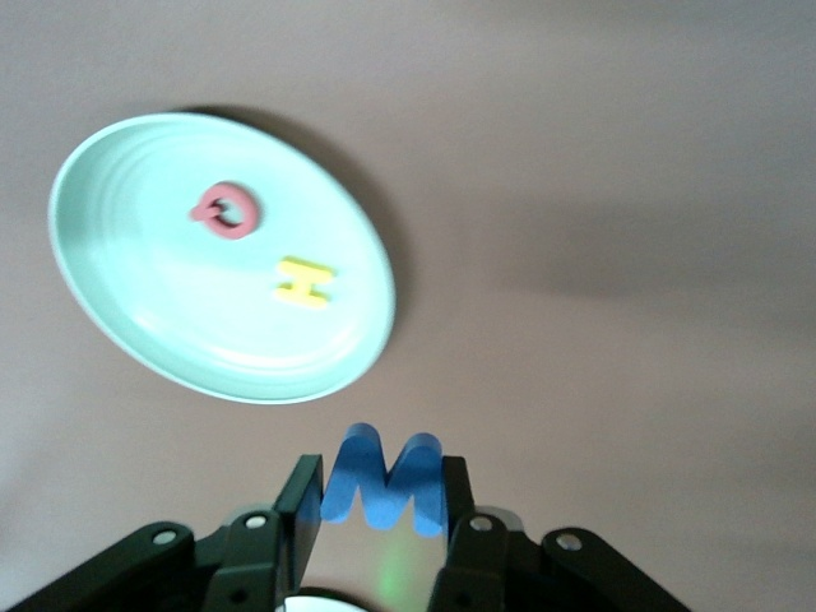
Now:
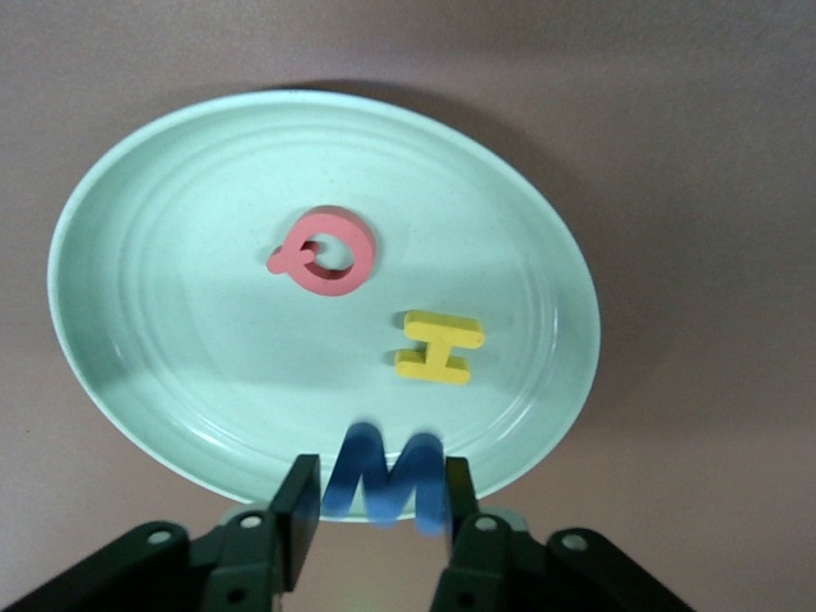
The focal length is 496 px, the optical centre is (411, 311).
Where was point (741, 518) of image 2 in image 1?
[539, 434]
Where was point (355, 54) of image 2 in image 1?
[240, 91]
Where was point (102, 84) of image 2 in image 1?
[89, 93]
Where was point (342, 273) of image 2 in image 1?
[238, 225]
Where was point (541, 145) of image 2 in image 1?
[357, 155]
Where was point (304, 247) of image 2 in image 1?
[213, 206]
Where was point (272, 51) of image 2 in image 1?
[190, 85]
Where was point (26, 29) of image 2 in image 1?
[44, 58]
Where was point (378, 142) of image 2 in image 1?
[252, 145]
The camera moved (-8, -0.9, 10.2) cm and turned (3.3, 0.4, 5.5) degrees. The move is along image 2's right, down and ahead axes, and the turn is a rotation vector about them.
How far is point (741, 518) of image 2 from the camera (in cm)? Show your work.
Match in image 1: (539, 434)
Lens distortion: small
Without the rotation = (539, 434) rotated by (-3.3, -0.4, -5.5) degrees = (550, 452)
Shift in x = 550 − 741 = -191 px
Pixels from centre = 550 − 411 = 139 px
Depth = (focal length × move right − pixels from centre × move ahead) / shift = (496 × (-8) − 139 × 10.2) / (-191) = (-3968 − 1417.8) / (-191) = -5385.8 / (-191) = 28.2 cm
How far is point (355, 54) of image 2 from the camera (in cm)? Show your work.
Match in image 1: (240, 91)
Lens distortion: small
Without the rotation = (240, 91) rotated by (-3.3, -0.4, -5.5) degrees = (221, 141)
Shift in x = 221 − 355 = -134 px
Pixels from centre = 221 − 411 = -190 px
Depth = (focal length × move right − pixels from centre × move ahead) / shift = (496 × (-8) − (-190) × 10.2) / (-134) = (-3968 − (-1938)) / (-134) = -2030 / (-134) = 15.1 cm
